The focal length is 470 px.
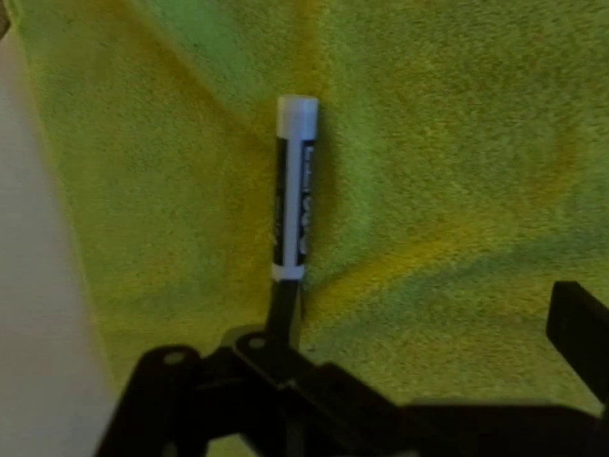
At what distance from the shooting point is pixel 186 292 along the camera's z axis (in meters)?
0.30

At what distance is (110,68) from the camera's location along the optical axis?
0.27 meters

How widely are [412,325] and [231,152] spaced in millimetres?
134

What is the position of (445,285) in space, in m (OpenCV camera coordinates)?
(0.071, 0.029, 0.230)

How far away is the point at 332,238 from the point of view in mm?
245

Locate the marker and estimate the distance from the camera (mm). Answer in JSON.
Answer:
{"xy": [291, 196], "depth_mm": 229}

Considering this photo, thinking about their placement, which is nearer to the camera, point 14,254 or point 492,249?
point 492,249

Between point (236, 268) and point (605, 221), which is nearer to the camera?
point (605, 221)

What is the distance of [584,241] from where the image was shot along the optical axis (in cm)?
19.8

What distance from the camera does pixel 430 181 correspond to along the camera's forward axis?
217 mm

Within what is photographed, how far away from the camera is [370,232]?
0.776 ft

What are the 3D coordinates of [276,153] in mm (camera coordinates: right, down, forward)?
(-13, -36, 228)

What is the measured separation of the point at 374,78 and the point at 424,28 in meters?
0.03

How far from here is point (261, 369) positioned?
0.347ft

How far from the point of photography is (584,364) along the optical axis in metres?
0.13

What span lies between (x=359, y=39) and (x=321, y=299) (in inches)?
5.34

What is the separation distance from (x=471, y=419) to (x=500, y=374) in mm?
165

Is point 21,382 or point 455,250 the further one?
point 21,382
